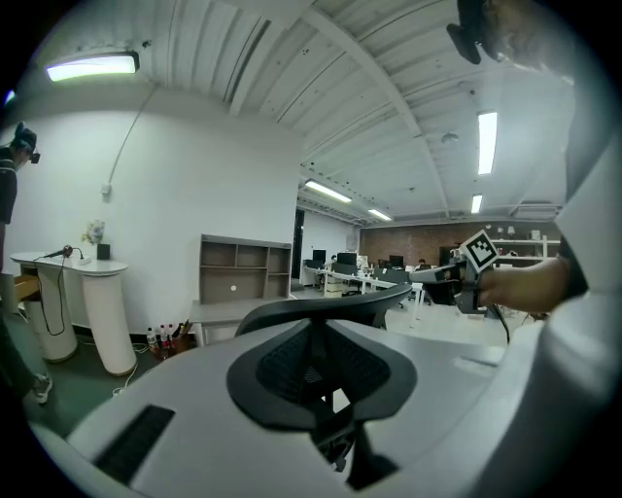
Can you tell how far the point at x=416, y=198 is from the camera? -> 3.49 metres
Can you tell how far the point at x=192, y=135 is from the camera? -> 1.03 metres
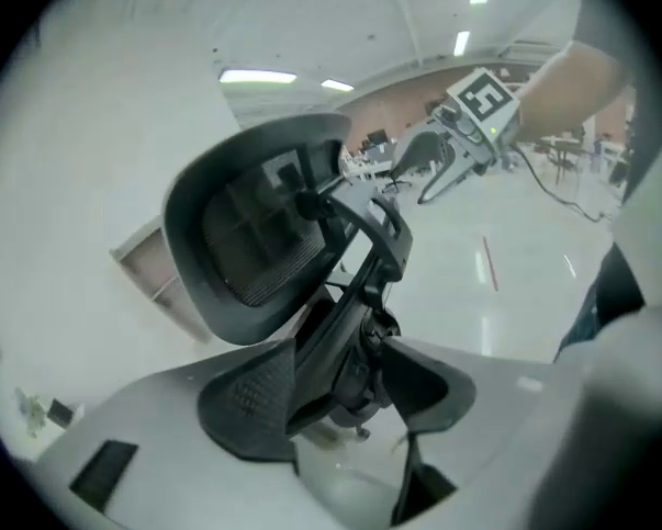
Can you tell how far the point at x=426, y=237 is from the camera? -> 1.84 metres
Can you tell how far the point at x=472, y=279 is from the camera? -> 1.20 metres
